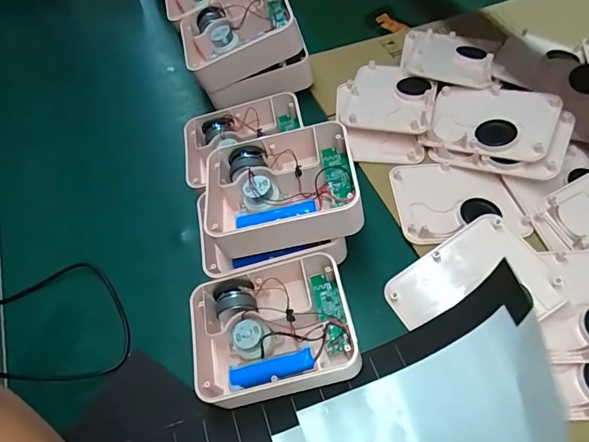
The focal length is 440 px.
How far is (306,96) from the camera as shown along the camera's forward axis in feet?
1.796

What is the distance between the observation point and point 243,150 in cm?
39.3

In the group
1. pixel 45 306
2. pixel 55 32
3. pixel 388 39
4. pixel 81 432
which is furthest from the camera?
pixel 55 32

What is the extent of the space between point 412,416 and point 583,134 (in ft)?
1.133

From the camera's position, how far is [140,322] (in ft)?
1.328

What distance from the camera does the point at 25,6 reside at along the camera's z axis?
0.770 metres

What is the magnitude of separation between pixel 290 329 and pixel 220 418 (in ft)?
0.308

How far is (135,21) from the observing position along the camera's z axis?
76.5 centimetres

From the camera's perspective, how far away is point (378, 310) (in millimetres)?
398

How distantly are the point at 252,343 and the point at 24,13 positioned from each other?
0.774 metres

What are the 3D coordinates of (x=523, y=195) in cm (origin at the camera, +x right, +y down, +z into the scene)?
(22.7, -2.5, 43.8)

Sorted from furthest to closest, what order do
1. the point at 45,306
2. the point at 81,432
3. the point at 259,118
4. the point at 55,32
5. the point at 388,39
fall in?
the point at 55,32, the point at 388,39, the point at 259,118, the point at 45,306, the point at 81,432

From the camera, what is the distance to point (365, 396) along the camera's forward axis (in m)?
0.361

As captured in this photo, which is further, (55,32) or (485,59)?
(55,32)

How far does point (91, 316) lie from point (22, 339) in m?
0.063

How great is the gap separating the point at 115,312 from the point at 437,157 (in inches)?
14.18

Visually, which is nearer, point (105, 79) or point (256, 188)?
point (256, 188)

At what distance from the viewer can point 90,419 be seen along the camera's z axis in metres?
0.352

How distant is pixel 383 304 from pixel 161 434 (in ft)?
0.705

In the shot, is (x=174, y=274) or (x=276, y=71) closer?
(x=174, y=274)

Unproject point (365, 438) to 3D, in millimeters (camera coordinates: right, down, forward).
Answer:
(55, 169, 344)

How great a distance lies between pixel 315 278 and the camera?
38.3 centimetres

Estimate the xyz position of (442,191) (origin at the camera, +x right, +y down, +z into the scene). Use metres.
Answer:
(0.151, -0.030, 0.452)
